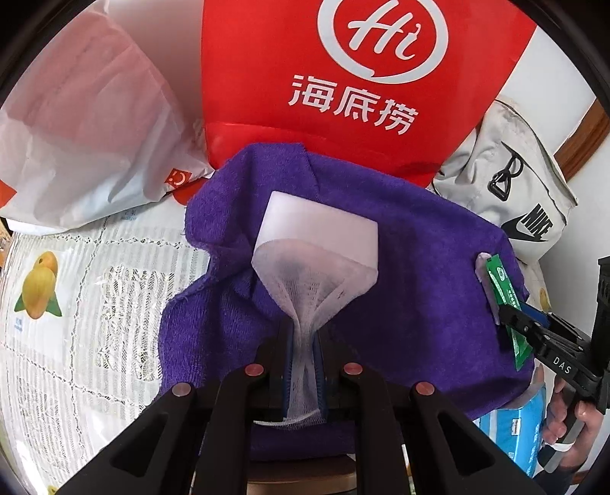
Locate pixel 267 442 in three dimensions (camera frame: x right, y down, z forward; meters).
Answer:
(-0.016, 0.087, 0.089)

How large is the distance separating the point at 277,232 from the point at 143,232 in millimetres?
114

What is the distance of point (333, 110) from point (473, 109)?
0.393ft

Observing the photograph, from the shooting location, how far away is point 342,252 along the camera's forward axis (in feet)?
0.470

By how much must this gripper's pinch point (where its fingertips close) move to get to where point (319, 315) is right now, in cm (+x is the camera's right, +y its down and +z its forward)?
(1.0, -0.8, -1.1)

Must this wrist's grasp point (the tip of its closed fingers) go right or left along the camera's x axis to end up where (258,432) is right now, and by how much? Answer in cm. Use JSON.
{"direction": "left", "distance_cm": 2.1}

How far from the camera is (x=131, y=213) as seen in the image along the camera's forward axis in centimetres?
16.0

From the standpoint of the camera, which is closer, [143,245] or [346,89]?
[346,89]

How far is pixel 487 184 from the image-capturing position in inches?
7.80

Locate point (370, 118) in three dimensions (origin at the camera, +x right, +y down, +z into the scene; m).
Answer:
(0.053, -0.111, 0.147)

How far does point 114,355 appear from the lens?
0.380 feet

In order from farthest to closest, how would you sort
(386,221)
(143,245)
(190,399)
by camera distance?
(386,221) → (143,245) → (190,399)

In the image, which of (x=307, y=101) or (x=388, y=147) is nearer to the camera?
(x=307, y=101)

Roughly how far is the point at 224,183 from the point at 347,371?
13.4cm

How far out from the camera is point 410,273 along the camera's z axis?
0.193 meters

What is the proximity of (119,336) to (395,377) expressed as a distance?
0.668 feet

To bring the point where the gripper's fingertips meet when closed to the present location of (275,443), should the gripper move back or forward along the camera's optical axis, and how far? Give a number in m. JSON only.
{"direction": "back", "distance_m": 0.041}

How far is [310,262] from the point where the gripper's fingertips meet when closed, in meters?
0.036

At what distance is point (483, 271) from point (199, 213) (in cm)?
28.4

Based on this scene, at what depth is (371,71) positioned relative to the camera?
11.0cm

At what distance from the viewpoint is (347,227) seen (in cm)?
15.5

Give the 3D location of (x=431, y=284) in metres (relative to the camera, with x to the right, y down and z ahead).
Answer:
(0.122, 0.019, 0.195)

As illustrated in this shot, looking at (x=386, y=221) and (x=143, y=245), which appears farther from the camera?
(x=386, y=221)

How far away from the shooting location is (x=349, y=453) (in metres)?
0.092

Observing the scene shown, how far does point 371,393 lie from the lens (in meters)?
0.064

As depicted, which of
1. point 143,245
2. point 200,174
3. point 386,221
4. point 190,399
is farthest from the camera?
point 386,221

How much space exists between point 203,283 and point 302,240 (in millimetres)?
63
